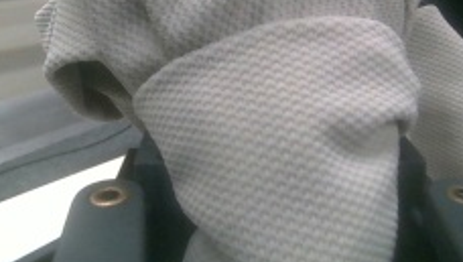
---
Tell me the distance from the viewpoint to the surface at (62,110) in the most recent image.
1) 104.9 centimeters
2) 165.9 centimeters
2
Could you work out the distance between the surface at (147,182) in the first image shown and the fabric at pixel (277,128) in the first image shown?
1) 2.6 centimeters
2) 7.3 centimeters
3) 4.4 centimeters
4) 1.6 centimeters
1
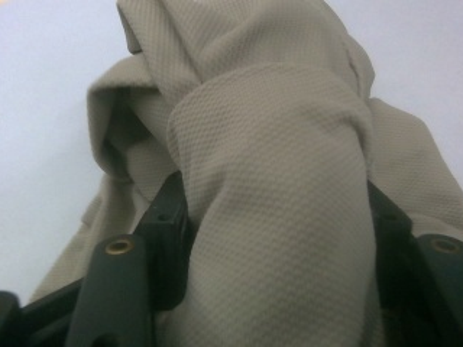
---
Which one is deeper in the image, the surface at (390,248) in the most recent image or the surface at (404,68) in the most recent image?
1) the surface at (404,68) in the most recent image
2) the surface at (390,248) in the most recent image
1
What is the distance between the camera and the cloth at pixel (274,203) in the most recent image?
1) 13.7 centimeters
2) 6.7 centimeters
2
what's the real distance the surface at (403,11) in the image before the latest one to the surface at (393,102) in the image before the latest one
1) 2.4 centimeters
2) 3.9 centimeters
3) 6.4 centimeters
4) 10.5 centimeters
1
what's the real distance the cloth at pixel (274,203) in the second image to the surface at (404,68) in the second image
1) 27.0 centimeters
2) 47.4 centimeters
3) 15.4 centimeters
3
